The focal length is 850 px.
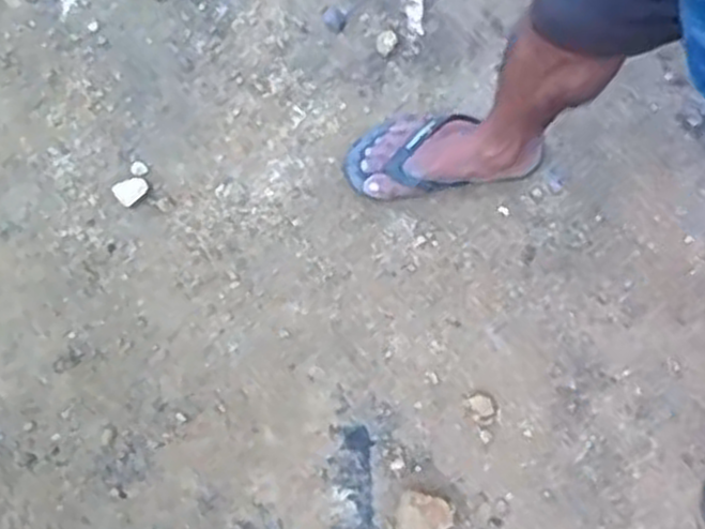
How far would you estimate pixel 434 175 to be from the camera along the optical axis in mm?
1110

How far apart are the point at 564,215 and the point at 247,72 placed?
484 millimetres

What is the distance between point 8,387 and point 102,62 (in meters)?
0.467

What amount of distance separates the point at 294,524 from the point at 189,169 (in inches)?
19.50

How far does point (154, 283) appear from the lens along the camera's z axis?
1142 mm

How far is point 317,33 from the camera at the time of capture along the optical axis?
4.006ft

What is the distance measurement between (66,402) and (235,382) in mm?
219

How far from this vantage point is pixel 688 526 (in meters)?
1.042

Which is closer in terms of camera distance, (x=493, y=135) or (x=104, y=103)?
(x=493, y=135)

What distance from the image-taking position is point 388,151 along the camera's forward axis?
1141 millimetres

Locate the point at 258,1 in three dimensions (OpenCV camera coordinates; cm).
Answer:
(-13.5, -37.6, 124.5)

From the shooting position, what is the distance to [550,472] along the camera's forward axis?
3.476ft

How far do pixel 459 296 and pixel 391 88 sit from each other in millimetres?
309

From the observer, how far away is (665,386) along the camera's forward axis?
1.084 meters

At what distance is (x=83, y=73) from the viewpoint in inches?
48.03

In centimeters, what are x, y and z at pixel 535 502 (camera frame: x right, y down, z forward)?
(22.9, 29.8, 105.1)

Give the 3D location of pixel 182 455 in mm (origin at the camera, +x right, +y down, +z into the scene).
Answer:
(-221, 249, 1101)

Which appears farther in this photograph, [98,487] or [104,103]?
[104,103]

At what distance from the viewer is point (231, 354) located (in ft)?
3.696

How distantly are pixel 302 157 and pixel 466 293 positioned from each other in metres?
0.294
